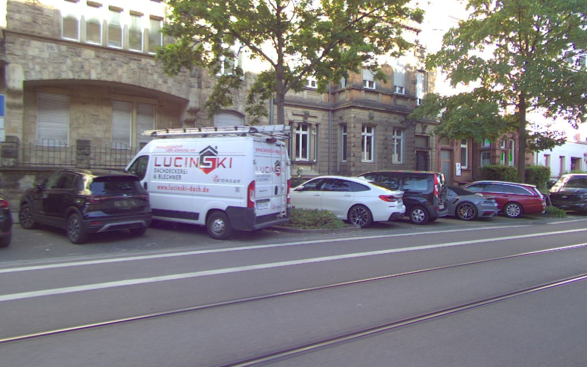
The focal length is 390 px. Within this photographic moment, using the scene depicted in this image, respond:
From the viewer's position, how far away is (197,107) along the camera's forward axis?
16173 mm

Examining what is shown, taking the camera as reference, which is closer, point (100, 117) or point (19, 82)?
point (19, 82)

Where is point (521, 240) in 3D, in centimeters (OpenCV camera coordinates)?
(554, 133, 994)

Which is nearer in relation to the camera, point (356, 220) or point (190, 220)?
point (190, 220)

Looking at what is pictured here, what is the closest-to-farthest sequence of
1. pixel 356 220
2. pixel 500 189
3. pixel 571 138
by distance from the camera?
pixel 356 220, pixel 500 189, pixel 571 138

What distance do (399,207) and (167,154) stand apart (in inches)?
282

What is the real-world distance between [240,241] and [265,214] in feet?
3.55

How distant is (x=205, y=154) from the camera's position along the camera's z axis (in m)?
9.37

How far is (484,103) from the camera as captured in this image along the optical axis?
1686 centimetres

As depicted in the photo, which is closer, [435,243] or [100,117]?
[435,243]

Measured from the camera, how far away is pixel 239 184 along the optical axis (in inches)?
351

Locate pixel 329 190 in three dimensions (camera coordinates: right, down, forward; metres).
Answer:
(1.15, 0.20, 12.76)

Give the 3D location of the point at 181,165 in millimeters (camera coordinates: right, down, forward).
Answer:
(-2829, -424, 9637)

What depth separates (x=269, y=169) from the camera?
9763 mm

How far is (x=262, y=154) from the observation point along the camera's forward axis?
9438mm

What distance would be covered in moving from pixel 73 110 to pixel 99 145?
159cm

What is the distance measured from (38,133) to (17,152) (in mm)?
1215

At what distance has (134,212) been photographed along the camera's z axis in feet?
28.3

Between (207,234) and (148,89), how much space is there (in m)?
8.69

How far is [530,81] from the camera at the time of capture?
1646 centimetres

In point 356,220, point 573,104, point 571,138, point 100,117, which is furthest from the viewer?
point 571,138

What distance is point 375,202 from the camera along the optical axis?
12119mm

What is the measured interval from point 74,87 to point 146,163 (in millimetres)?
7106
